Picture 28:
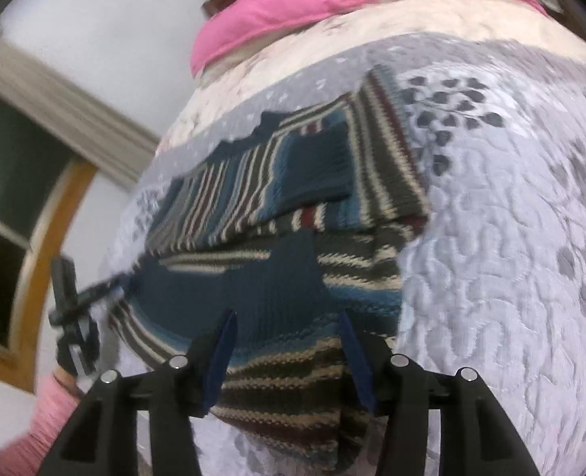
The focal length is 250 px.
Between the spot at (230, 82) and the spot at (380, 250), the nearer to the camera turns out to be the spot at (380, 250).
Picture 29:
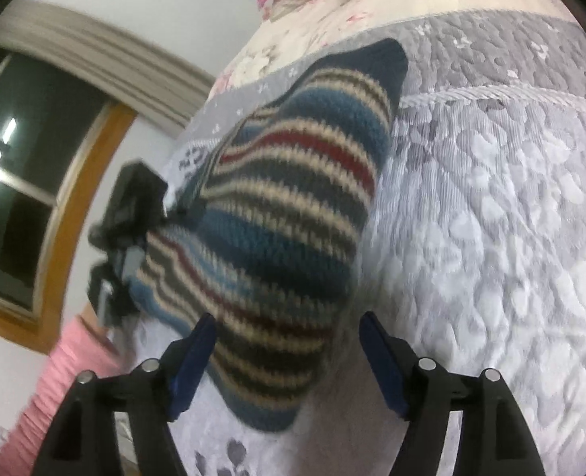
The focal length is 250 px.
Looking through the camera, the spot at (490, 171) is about 11 centimetres away.
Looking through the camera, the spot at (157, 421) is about 4 centimetres away.
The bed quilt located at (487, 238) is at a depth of 10 centimetres.
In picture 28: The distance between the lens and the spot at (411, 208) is 15 centimetres.
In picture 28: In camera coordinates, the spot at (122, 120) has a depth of 107 centimetres.
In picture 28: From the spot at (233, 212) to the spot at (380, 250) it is 18 centimetres.
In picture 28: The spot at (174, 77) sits 134 centimetres from the camera.
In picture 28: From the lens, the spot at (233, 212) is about 28 centimetres away.
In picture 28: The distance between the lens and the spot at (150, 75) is 118 centimetres.
